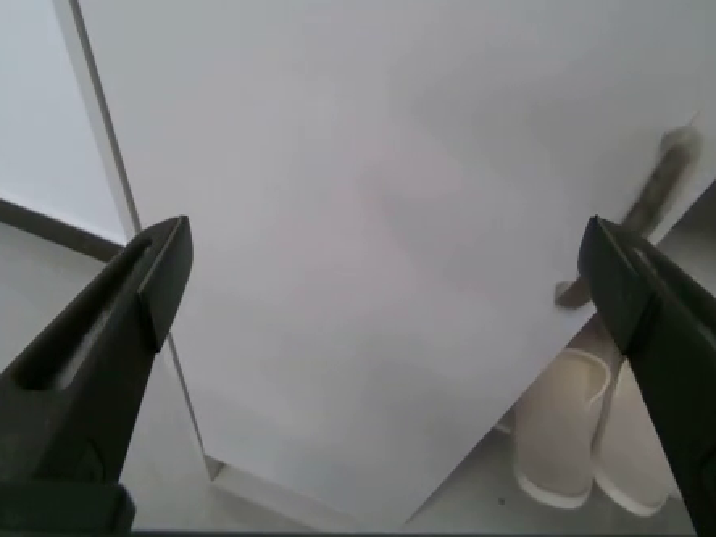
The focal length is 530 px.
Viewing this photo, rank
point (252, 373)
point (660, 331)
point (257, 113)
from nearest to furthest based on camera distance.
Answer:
point (660, 331), point (257, 113), point (252, 373)

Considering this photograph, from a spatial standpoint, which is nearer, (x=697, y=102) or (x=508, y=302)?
(x=697, y=102)

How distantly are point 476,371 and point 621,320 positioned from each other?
0.798 feet

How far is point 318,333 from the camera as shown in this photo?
1.217ft

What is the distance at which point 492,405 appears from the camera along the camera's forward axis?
36.9 cm

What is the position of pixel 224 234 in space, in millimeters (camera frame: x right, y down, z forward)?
(-81, -21, 319)

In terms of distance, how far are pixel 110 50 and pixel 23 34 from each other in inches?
22.28

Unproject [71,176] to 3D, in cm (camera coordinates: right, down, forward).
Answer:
(-46.8, -15.1, 84.7)

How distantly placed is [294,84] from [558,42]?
108mm

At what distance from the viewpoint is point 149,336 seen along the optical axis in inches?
4.05

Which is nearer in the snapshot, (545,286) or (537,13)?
(537,13)

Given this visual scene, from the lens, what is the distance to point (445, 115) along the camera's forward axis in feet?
0.71

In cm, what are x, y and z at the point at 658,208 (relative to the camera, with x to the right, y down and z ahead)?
(12.2, -2.4, 21.3)

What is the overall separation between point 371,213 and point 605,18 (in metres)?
0.14

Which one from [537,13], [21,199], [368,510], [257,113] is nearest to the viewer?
[537,13]

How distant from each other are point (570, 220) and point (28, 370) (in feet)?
0.71

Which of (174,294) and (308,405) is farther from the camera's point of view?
(308,405)

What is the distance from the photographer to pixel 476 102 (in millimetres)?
208

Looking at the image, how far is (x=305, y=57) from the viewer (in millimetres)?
215

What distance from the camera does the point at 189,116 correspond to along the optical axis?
0.26 metres

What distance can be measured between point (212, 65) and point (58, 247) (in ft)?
3.04

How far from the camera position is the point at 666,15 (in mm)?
167

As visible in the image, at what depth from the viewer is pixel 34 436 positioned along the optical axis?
0.07m
